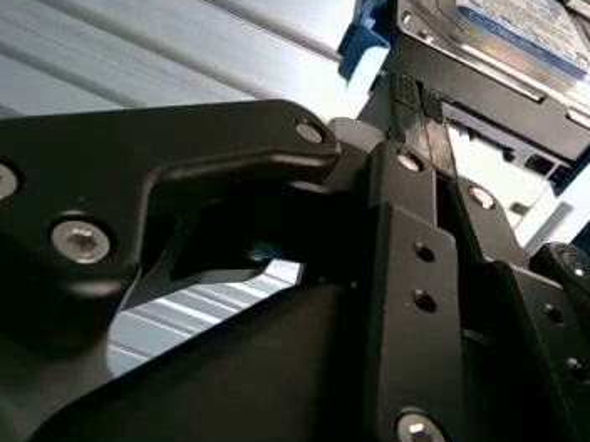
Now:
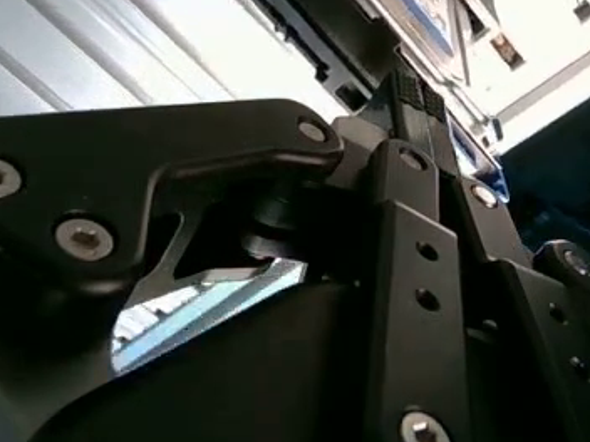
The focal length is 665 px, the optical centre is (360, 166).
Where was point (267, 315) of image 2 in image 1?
on the gripper
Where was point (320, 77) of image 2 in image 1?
[507, 158]
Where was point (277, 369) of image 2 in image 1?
on the gripper
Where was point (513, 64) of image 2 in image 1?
out of view
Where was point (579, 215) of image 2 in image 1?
out of view
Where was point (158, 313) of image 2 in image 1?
hidden
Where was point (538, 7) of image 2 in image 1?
out of view
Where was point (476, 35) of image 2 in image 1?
out of view
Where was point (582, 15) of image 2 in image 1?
out of view
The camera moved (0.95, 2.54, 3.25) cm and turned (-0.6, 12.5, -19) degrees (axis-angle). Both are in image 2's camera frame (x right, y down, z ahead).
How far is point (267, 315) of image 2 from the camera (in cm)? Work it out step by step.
Match in image 1: it moves with the camera, so can't triangulate
Estimated depth ≈ 8.1 cm
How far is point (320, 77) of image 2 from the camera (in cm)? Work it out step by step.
Match in image 1: (507, 158)
Lens distortion: small
Without the rotation = (507, 158) rotated by (0.6, -12.5, 19) degrees = (358, 175)
Parallax in y = 175 - 77 = 98 px
Pixels from centre = 175 - 166 = 9 px
Depth = (focal length * move down - pixels from centre * move ahead) / parallax = (665 * 2.54 - 9 * 3.25) / 98 = (1689.1 - 29.25) / 98 = 1659.85 / 98 = 16.9 cm
